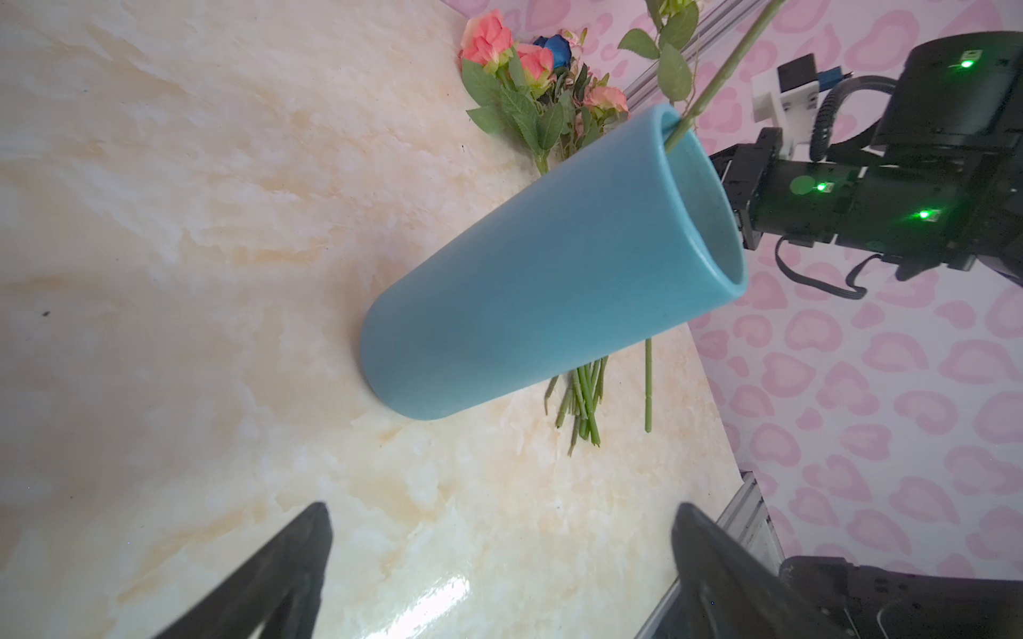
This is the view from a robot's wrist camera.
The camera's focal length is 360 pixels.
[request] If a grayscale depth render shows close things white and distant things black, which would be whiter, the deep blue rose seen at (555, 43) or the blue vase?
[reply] the blue vase
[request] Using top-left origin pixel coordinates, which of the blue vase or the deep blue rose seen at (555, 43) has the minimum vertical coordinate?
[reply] the deep blue rose
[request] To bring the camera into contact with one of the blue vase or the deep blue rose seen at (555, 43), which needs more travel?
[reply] the deep blue rose
